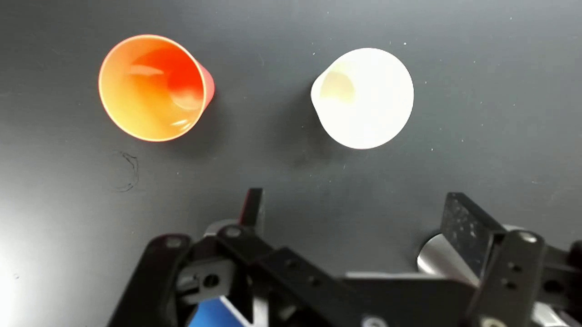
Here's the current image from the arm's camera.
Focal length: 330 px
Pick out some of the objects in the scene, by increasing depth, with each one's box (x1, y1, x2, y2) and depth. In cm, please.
- orange cup: [98, 35, 215, 142], 38.6 cm
- white cup: [311, 48, 414, 149], 43.4 cm

